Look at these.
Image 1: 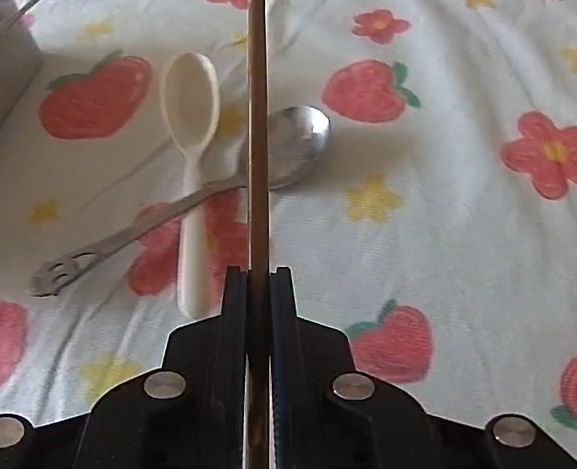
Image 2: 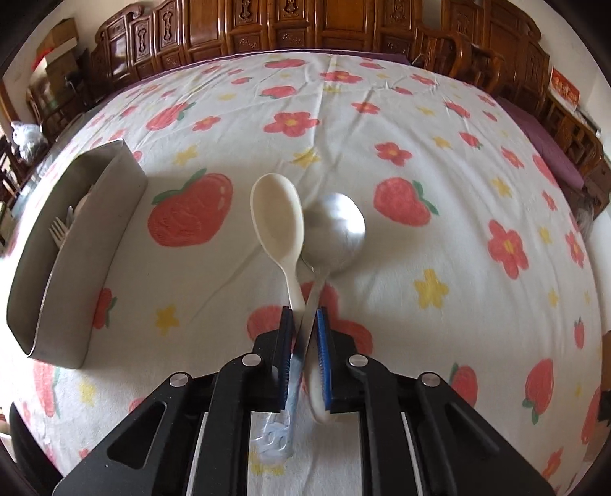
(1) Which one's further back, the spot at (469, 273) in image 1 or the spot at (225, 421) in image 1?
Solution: spot at (469, 273) in image 1
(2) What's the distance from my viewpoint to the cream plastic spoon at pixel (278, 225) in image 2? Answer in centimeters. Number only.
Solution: 14.6
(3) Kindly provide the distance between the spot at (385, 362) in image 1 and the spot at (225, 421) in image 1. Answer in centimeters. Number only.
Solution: 13.0
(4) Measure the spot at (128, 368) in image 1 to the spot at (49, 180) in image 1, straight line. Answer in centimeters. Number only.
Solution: 12.8
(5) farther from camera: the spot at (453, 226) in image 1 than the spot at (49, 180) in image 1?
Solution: No
